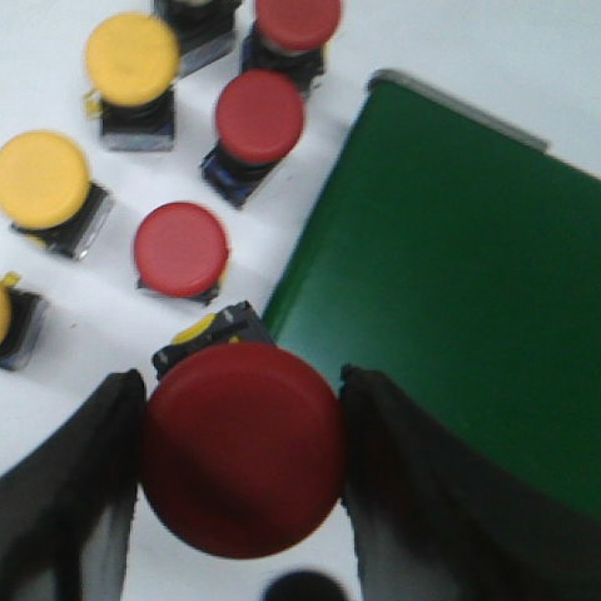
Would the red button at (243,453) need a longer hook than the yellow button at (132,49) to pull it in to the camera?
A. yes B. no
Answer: B
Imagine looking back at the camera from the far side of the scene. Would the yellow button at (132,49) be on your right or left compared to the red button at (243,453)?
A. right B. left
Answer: A
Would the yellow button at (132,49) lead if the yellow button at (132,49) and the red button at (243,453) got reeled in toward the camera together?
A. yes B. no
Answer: B
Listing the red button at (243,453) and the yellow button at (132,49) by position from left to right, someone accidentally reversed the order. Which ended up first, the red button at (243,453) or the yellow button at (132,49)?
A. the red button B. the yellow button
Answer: A
